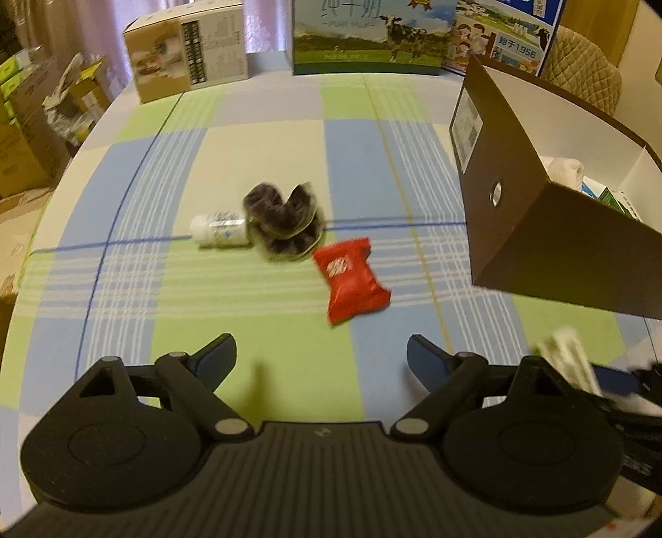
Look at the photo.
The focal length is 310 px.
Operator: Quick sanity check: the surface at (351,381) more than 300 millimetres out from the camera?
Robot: no
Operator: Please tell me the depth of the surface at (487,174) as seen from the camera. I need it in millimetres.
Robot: approx. 228 millimetres
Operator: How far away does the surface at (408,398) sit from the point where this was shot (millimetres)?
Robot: approx. 188 millimetres
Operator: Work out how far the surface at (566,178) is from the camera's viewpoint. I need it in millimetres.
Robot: approx. 241 millimetres
